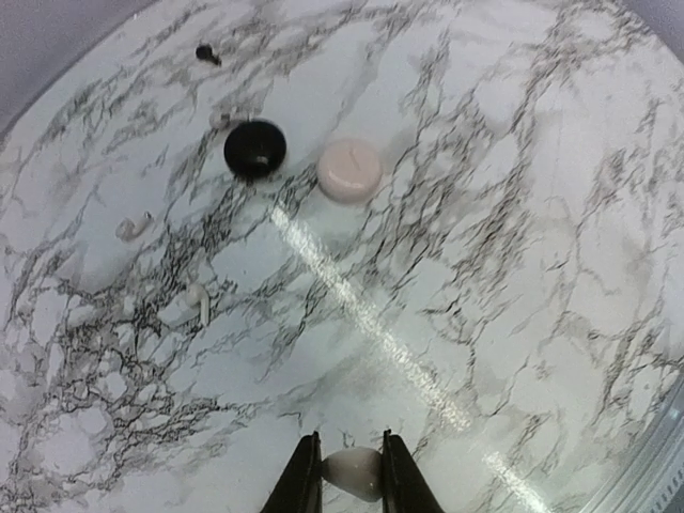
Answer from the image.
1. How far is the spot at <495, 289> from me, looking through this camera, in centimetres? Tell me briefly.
The range from the camera to the spot at <495, 289> is 26.3 cm.
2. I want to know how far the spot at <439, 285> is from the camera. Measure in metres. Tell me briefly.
The spot at <439, 285> has a depth from the camera of 0.262 m.
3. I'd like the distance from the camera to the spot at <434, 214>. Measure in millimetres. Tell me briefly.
The camera is separated from the spot at <434, 214> by 272 mm.
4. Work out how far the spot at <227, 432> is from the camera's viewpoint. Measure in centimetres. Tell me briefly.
The camera sees the spot at <227, 432> at a depth of 23.8 cm.
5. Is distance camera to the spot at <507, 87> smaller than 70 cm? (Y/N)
Y
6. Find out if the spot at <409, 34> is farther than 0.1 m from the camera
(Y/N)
Y
